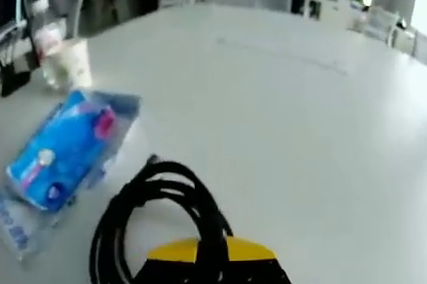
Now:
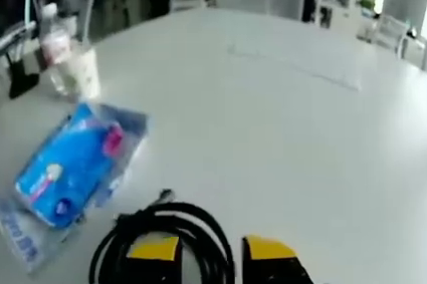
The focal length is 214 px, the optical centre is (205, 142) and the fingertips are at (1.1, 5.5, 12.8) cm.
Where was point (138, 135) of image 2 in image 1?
[130, 118]
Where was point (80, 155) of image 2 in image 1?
[72, 139]
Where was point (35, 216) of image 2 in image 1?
[27, 203]
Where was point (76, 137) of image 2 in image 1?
[68, 123]
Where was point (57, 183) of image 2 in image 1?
[49, 168]
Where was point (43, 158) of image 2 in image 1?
[35, 144]
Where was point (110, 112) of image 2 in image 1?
[102, 97]
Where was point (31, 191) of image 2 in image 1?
[23, 176]
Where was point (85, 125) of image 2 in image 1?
[77, 111]
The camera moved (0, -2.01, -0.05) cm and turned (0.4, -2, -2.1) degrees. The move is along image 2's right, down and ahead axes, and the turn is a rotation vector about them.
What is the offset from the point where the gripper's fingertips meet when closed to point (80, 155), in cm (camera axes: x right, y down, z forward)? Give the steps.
Match in image 1: (72, 139)
Lens distortion: too large to triangulate
Estimated depth ≈ 20.2 cm
Right of the camera ≈ -13.4 cm
Down from the camera ≈ 1.3 cm
Offset = (right, down, depth) - fingertips = (-13.4, 1.3, 20.2) - (1.1, 5.5, 12.8) = (-14.5, -4.2, 7.4) cm
Would closing now pinch that exact spot? no
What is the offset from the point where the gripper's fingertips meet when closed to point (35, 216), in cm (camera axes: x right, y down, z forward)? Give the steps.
Match in image 1: (27, 203)
Lens distortion: too large to triangulate
Estimated depth ≈ 15.4 cm
Right of the camera ≈ -17.0 cm
Down from the camera ≈ 7.4 cm
Offset = (right, down, depth) - fingertips = (-17.0, 7.4, 15.4) - (1.1, 5.5, 12.8) = (-18.1, 1.9, 2.6) cm
Would closing now pinch that exact spot? no
